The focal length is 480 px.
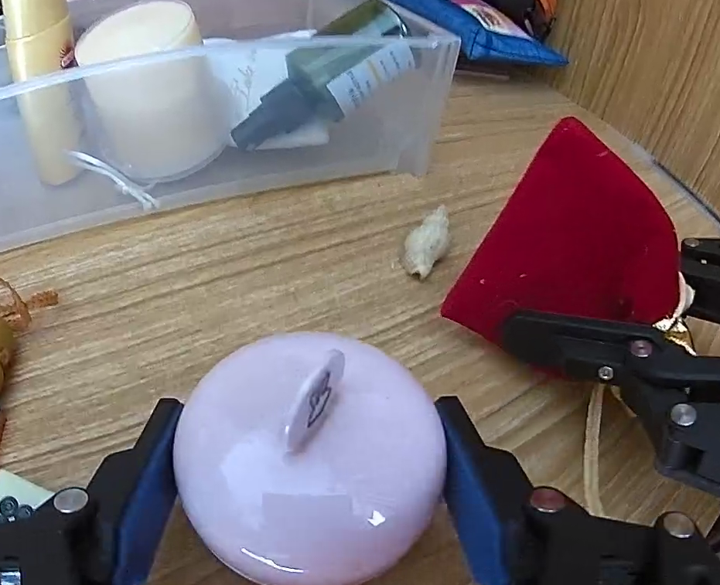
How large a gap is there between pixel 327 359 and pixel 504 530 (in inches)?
1.89

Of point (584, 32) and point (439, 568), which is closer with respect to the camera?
point (439, 568)

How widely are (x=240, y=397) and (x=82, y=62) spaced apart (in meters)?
0.152

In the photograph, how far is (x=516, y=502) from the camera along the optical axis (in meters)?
0.078

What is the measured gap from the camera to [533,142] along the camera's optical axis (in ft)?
1.001

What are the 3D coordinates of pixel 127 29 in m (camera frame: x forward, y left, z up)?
(0.158, 0.094, 0.110)

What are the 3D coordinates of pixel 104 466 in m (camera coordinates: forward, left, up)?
(0.080, 0.050, -0.035)

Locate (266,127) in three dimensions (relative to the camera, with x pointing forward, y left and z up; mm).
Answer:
(187, 38, 69)

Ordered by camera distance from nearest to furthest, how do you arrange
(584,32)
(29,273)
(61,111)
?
1. (61,111)
2. (29,273)
3. (584,32)

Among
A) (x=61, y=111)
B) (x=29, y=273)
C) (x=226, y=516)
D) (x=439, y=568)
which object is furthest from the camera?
(x=29, y=273)

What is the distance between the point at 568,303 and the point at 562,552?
95 millimetres

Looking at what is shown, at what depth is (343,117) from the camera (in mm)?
201

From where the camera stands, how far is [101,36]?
6.15 inches

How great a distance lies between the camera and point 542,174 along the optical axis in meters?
0.136

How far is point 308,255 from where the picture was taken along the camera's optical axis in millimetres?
190

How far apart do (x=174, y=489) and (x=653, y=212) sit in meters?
0.150

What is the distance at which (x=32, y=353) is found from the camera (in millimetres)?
135

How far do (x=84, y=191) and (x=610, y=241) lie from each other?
193mm

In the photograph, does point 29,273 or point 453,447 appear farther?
point 29,273

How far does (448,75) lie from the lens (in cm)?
20.3

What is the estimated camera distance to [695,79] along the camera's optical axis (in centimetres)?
28.0

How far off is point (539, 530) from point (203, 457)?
6.5cm
